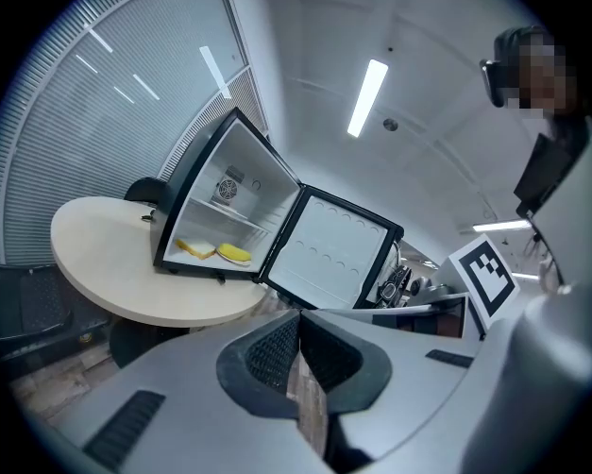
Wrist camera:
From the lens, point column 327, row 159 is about 3.0 meters away.
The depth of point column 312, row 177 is 3.2 meters.
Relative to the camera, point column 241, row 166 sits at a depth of 0.6 meters.
